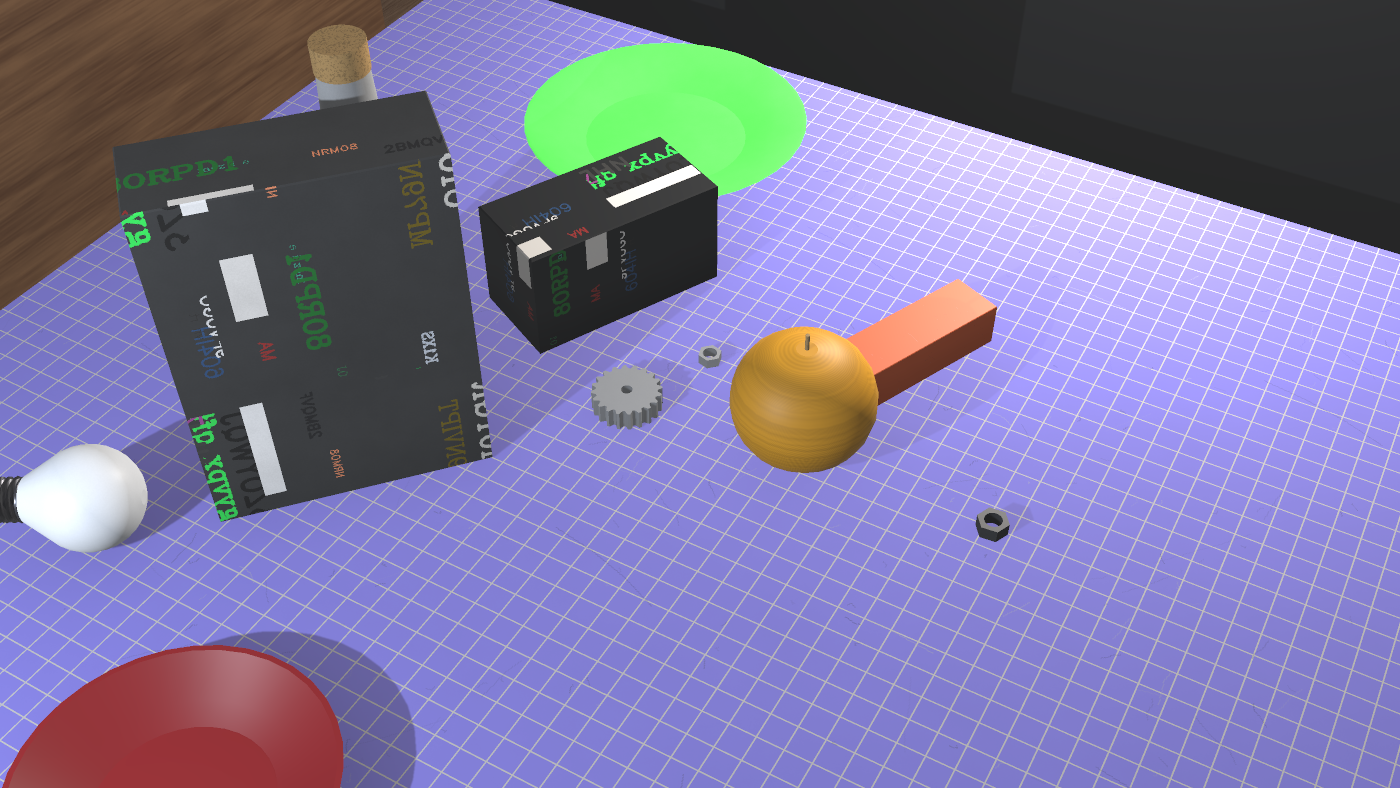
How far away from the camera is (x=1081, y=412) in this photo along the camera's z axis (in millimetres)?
916

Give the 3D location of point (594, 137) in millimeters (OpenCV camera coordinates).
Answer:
(-77, -187, 1116)

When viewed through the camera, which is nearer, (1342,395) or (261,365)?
(261,365)

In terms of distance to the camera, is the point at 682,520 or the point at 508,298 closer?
the point at 682,520

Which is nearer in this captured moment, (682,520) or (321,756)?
(321,756)

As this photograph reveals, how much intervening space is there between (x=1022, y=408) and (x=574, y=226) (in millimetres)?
291

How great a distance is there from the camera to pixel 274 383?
0.800 meters

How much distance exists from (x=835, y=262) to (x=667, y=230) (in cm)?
12.9

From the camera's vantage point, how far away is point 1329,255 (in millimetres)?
1023

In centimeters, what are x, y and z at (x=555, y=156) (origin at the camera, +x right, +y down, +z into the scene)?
(-10.2, -16.8, 107.9)

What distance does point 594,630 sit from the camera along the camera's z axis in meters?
0.800

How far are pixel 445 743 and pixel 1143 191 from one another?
628mm

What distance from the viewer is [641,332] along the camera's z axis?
968 mm

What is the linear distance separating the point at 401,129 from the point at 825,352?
0.256m

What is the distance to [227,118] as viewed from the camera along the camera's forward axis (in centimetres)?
126.1

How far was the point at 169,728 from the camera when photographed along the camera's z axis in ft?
2.464

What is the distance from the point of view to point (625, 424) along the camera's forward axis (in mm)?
907
